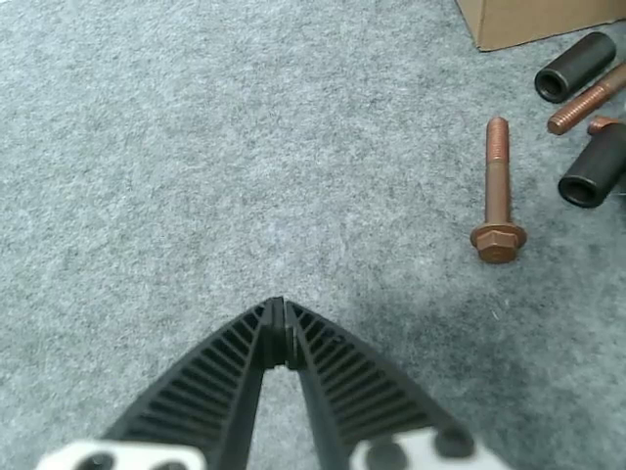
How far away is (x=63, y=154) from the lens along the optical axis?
0.914 ft

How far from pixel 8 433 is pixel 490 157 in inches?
9.76

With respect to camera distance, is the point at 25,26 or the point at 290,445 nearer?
the point at 290,445

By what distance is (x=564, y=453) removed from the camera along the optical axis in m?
0.15

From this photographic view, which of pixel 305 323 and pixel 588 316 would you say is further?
pixel 588 316

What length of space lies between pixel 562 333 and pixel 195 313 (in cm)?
15.2

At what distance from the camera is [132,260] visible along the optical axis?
22.5 cm

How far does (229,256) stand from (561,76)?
6.91 inches

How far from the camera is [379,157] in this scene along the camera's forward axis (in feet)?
0.73

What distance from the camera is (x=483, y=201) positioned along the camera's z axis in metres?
0.20

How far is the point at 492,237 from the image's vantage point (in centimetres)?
17.4

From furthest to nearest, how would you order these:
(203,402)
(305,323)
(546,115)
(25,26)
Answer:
(25,26), (546,115), (305,323), (203,402)

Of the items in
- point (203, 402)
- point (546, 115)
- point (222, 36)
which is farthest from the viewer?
point (222, 36)

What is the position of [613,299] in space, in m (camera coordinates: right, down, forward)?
(0.114, 0.024, 0.167)

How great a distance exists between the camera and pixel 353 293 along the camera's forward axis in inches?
7.52

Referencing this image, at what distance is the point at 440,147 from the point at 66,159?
0.22 meters

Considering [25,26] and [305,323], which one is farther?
[25,26]

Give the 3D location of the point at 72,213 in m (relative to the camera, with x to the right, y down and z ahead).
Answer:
(-0.135, -0.012, 0.251)

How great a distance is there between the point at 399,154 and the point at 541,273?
0.282 feet

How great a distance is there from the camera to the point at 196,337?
0.646ft

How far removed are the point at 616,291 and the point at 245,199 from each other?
16.7 centimetres

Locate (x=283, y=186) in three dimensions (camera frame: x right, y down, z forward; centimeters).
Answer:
(-1.4, -2.5, 22.8)

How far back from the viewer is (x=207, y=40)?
0.30 metres
